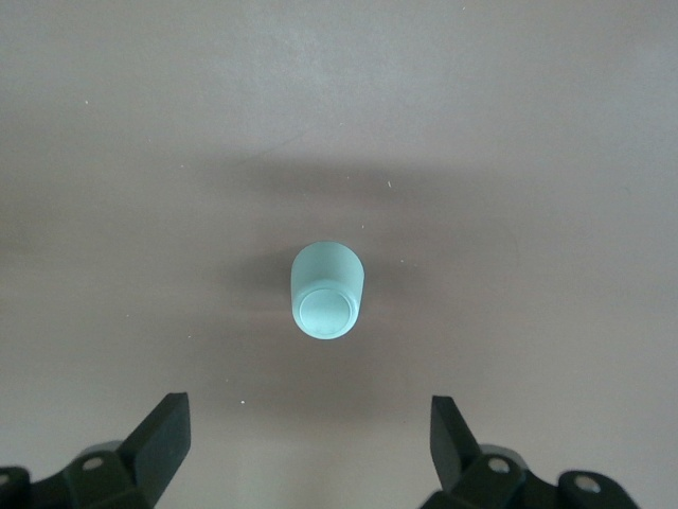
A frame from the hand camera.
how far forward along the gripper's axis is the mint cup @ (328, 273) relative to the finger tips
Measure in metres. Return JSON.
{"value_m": 0.192}
